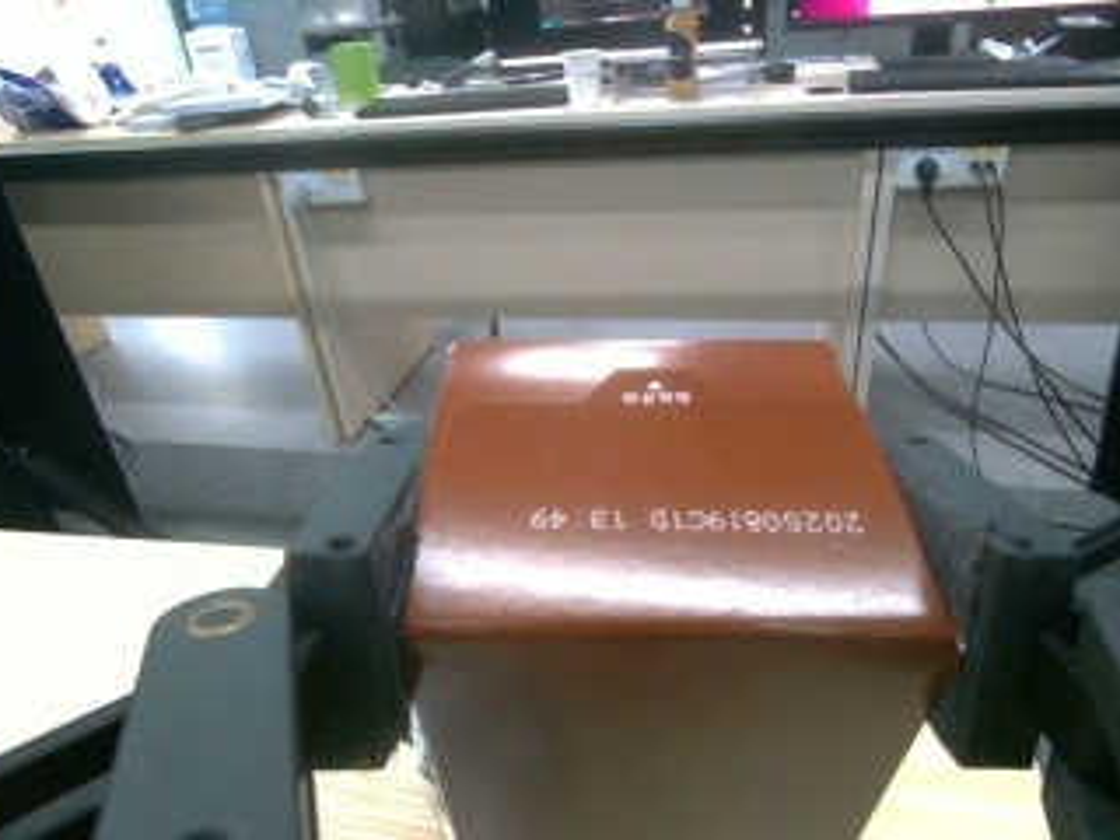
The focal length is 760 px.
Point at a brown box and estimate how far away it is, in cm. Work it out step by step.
Location: (677, 631)
Edge pixels: (411, 591), (936, 591)
Size in pixels = 936 - 411 = 525 px
Real size ≈ 5.0 cm
Depth = focal length · real size / size in pixels = 760 · 5.0 / 525 = 7.2 cm
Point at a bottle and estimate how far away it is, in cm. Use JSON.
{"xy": [684, 40], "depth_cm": 134.9}
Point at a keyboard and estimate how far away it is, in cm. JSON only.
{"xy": [512, 96], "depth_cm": 142.9}
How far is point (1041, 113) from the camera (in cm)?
84.0
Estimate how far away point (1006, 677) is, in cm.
7.1
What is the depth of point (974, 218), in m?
1.29
